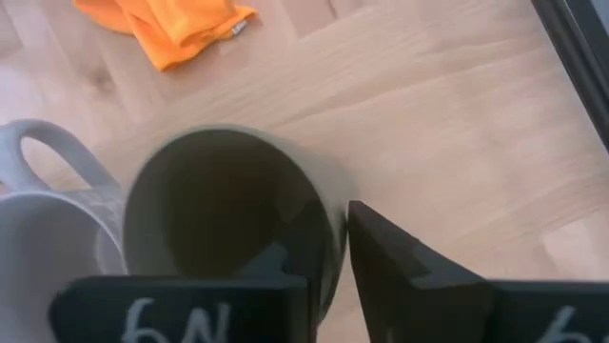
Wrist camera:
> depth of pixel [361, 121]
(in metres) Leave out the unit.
0.218
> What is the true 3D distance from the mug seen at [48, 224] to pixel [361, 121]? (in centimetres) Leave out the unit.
21.0
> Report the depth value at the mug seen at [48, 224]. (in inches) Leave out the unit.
7.3
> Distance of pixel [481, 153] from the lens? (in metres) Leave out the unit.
0.208
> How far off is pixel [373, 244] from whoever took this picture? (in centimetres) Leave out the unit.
7.6
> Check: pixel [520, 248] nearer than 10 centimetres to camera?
No.
